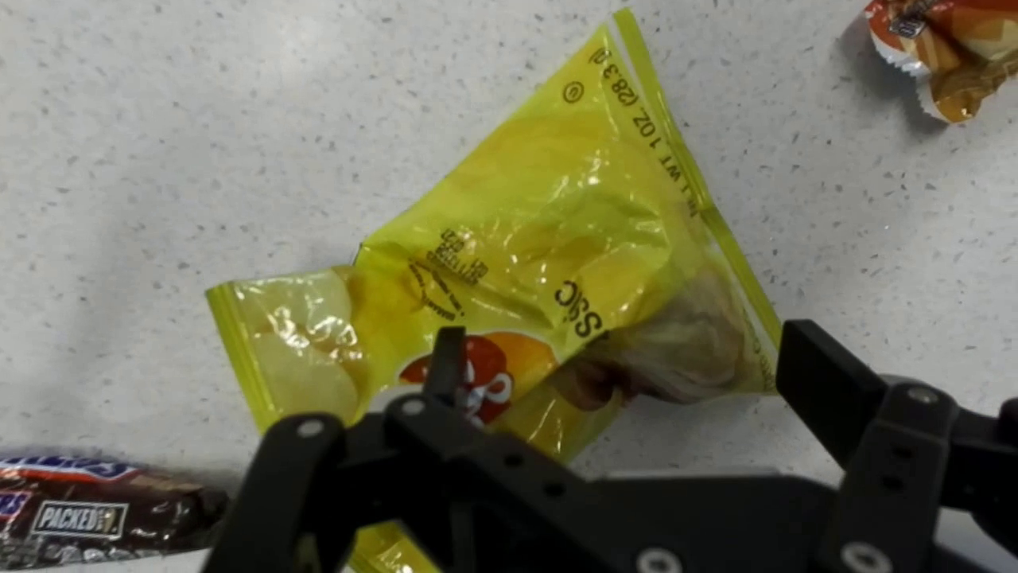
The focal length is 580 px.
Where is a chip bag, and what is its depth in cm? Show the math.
Pixel: (563, 249)
Edges: (253, 411), (708, 195)
Apparent size = sqrt((708 - 253)^2 + (411 - 195)^2) = 504 px
Real size: about 14.7 cm
Depth = focal length * real size / apparent size = 580 * 14.7 / 504 = 16.9 cm
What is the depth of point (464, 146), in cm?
18.1
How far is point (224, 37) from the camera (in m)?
0.167
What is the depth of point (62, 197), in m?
0.181
